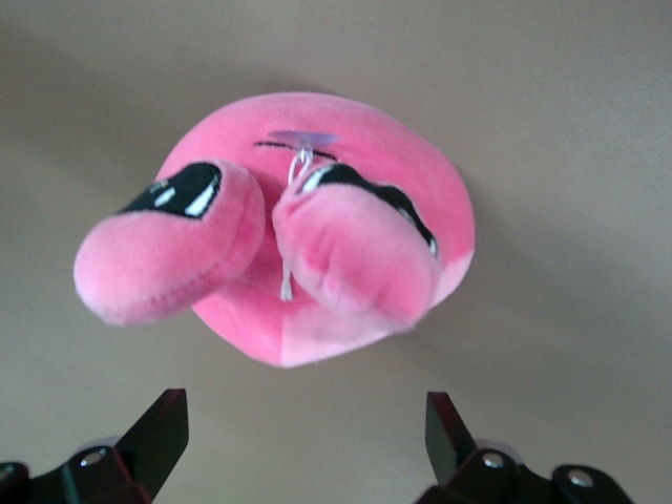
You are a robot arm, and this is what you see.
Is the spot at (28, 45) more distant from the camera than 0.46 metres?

No

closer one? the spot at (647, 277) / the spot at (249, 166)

The spot at (249, 166)

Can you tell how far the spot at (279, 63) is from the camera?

0.268 metres

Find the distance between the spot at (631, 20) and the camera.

0.229 metres

